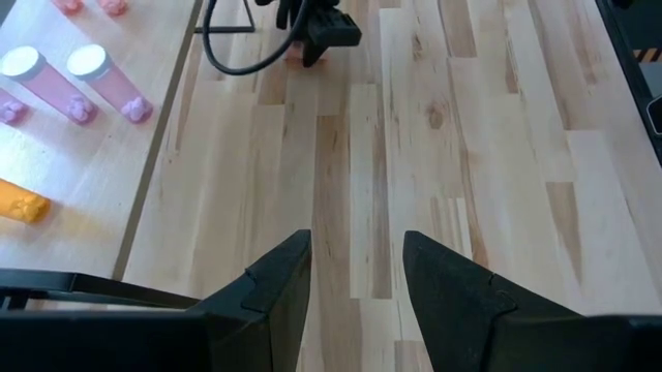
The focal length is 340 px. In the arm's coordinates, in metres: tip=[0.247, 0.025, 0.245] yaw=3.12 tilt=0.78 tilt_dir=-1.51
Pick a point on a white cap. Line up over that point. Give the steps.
White cap: pixel (24, 72)
Spot straight below the gripper: (363, 310)
Error right in the image: about -0.265 m
Error up in the image: about 0.165 m
Image right, in the arm's axes = (cos(yaw), sin(yaw)) = (cos(3.12), sin(3.12)) = (-1.000, 0.022)
Image up, in the arm's axes = (-sin(yaw), cos(yaw)) = (-0.022, -1.000)
Move = error right * image right + error up * image up = -0.265 * (-1.000, 0.022) + 0.165 * (-0.022, -1.000) = (0.261, -0.171) m
Target = tip + move = (0.247, 0.025) + (0.261, -0.171) = (0.508, -0.146) m
Distance to move = sqrt(0.261^2 + (-0.171)^2) = 0.312 m
Lined up to begin with (within 0.02 m)? 0.312 >= 0.02, so no
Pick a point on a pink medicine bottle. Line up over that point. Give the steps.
Pink medicine bottle: pixel (120, 87)
Spot straight below the gripper: (363, 310)
Error right in the image: about -0.216 m
Error up in the image: about 0.183 m
Image right, in the arm's axes = (cos(yaw), sin(yaw)) = (cos(3.12), sin(3.12)) = (-1.000, 0.022)
Image up, in the arm's axes = (-sin(yaw), cos(yaw)) = (-0.022, -1.000)
Move = error right * image right + error up * image up = -0.216 * (-1.000, 0.022) + 0.183 * (-0.022, -1.000) = (0.212, -0.188) m
Target = tip + move = (0.247, 0.025) + (0.212, -0.188) = (0.459, -0.163) m
Distance to move = sqrt(0.212^2 + (-0.188)^2) = 0.283 m
Lined up to begin with (within 0.02 m)? 0.283 >= 0.02, so no
